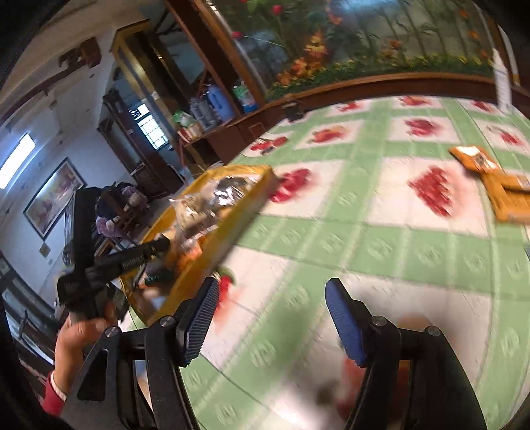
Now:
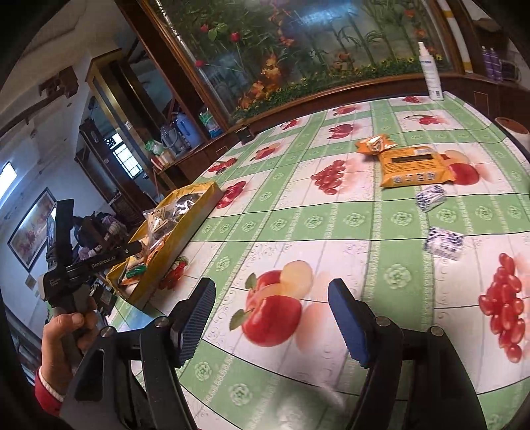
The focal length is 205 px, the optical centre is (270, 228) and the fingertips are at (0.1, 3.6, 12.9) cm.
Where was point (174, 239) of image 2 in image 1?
[215, 244]
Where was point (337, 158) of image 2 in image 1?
[431, 163]
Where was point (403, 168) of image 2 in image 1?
[516, 203]
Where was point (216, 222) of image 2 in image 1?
[275, 223]
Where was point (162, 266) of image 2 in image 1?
[197, 280]
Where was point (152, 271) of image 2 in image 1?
[184, 287]
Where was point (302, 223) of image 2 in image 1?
[415, 256]
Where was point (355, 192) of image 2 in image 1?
[469, 220]
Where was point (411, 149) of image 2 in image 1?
[514, 176]
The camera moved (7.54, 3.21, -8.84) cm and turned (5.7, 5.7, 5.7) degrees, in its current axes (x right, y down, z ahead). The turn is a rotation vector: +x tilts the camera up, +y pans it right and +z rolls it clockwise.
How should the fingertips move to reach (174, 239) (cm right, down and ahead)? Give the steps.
Same point in image 1: (215, 244)
Lens distortion: small
With the camera's turn undone = (215, 244) rotated by (-5.7, -5.7, -5.7) degrees = (195, 272)
Parallax in y = 272 − 239 = 33 px
Pixels from centre = 272 − 228 = 44 px
Depth = (focal length × move down − pixels from centre × move ahead) / parallax = (205 × 3.21 − 44 × (-8.84)) / 33 = (658.05 − (-388.96)) / 33 = 1047.01 / 33 = 31.7 cm
Right of the camera ≈ -16.0 cm
Down from the camera ≈ 2.0 cm
Offset = (right, down, depth) − fingertips = (-16.0, 2.0, 31.7) − (0.1, 3.6, 12.9) = (-16.1, -1.6, 18.8) cm
Between the fingers? no
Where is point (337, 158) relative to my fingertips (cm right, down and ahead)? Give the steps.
Same point in image 1: (431, 163)
Lens distortion: too large to triangulate
Depth ≈ 31.7 cm
Right of the camera ≈ 11.2 cm
Down from the camera ≈ -11.7 cm
Offset = (right, down, depth) − fingertips = (11.2, -11.7, 31.7) − (0.1, 3.6, 12.9) = (11.1, -15.3, 18.8) cm
Between the fingers? no
